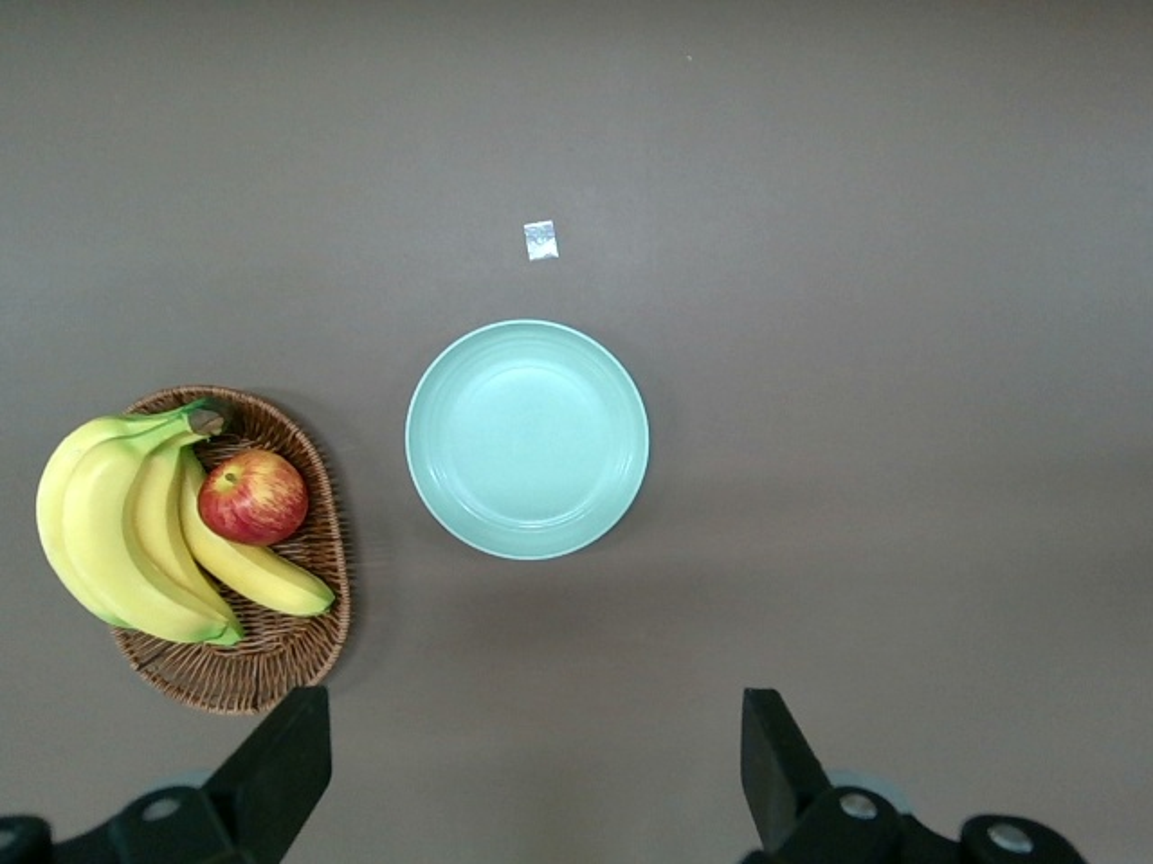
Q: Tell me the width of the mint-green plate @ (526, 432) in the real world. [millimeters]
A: Roughly 197mm.
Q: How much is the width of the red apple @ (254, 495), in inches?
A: Probably around 3.0in.
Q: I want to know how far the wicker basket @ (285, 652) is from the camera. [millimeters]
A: Roughly 606mm.
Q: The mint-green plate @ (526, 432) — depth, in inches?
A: Estimated at 23.2in.
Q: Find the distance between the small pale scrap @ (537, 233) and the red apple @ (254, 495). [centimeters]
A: About 30.4cm.
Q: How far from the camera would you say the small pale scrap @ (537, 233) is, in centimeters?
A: Estimated at 57.3cm.
